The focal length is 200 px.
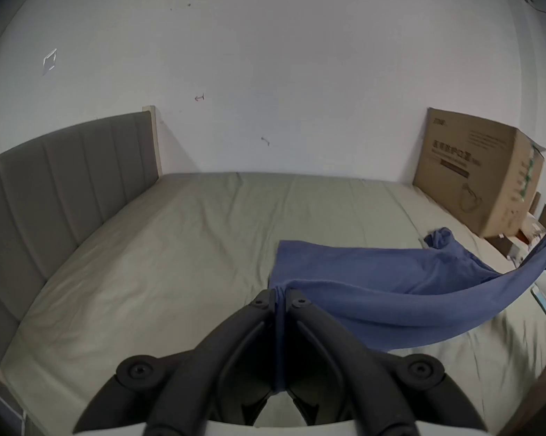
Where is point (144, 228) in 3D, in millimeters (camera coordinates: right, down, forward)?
(-398, 36, 533)

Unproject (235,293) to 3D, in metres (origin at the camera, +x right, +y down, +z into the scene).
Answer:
(-0.074, 0.147, 0.363)

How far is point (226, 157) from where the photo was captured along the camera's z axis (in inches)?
38.56

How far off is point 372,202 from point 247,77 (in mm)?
802

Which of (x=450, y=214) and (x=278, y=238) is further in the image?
(x=450, y=214)

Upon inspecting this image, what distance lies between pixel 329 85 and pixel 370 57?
292mm

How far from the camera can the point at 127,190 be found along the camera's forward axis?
677 millimetres

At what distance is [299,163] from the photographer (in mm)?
1001

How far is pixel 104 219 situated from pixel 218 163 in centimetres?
62.5

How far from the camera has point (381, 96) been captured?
2.625 feet

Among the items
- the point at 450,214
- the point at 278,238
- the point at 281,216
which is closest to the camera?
the point at 278,238

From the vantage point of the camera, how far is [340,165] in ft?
3.295

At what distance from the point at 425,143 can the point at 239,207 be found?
111.6 centimetres

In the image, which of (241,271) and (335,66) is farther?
(335,66)

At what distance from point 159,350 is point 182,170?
955 millimetres

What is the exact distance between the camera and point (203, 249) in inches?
18.44

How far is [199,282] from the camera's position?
0.380m

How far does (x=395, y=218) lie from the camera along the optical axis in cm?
63.9

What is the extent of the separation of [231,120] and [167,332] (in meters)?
0.914

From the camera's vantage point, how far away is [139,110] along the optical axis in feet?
2.660

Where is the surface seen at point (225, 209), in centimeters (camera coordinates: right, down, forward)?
(-15.8, -2.7, 65.0)

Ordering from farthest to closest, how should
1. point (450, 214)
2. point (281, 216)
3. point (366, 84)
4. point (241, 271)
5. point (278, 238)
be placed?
point (366, 84) → point (450, 214) → point (281, 216) → point (278, 238) → point (241, 271)

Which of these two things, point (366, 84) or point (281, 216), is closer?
point (281, 216)
